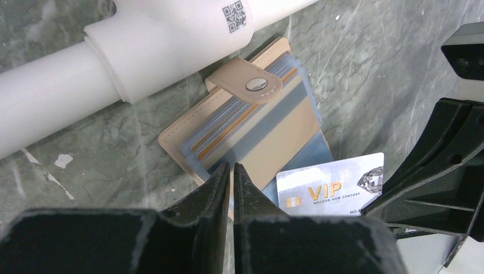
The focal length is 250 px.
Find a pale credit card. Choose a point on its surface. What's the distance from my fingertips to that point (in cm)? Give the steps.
Where the fingertips would meet: pixel (231, 167), depth ≈ 14.9 cm
Pale credit card: pixel (330, 188), depth ≈ 19.4 cm
Forward = object depth − fingertip depth = 19.4 − 14.9 = 4.5 cm
Right of the fingertips ≈ 7.6 cm
Down from the fingertips ≈ 2.2 cm
Total distance = √(forward² + right² + down²) = √(4.5² + 7.6² + 2.2²) = 9.1 cm
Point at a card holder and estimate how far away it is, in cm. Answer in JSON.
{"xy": [247, 127], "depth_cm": 15.0}
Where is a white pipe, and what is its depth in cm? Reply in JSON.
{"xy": [164, 38], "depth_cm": 9.6}
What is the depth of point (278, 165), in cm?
18.0
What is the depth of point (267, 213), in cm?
7.6
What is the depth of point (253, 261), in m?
0.030
